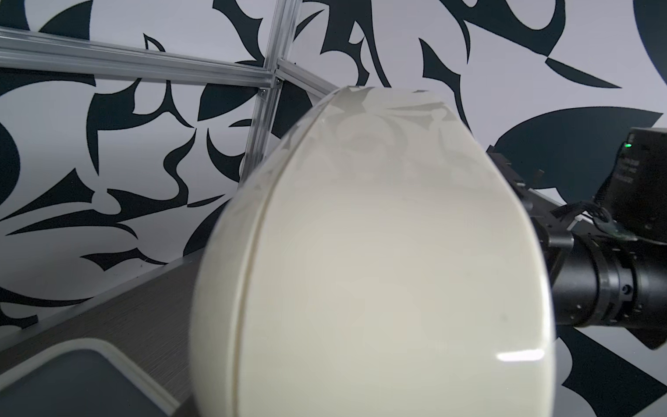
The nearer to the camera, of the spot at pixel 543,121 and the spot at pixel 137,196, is the spot at pixel 543,121.
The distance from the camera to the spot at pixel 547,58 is 0.45 m.
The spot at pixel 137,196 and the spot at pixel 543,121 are 0.74 m apart.
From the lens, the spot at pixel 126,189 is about 0.56 m away.
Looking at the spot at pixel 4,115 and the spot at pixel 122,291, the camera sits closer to the spot at pixel 4,115.
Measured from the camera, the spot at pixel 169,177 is 0.62 m away.
